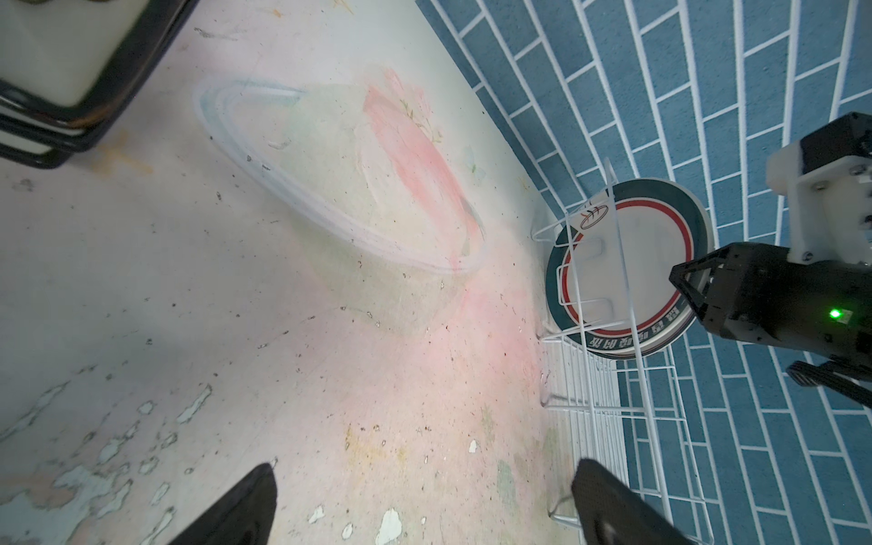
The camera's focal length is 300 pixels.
how far r the fingers from the round plate at pixel (667, 235) -> 0.358 meters
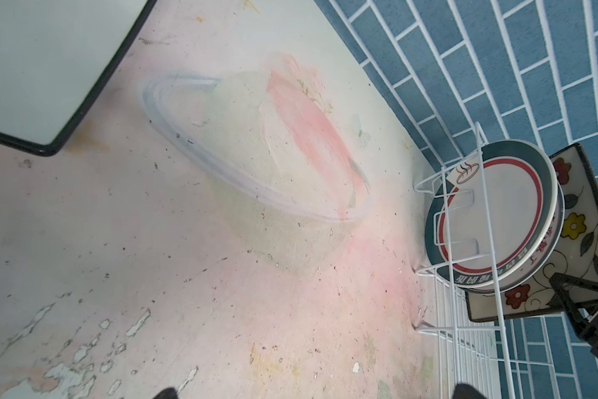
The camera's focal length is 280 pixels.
how far r the fingers from the round plate at pixel (519, 170) -> 0.384 meters
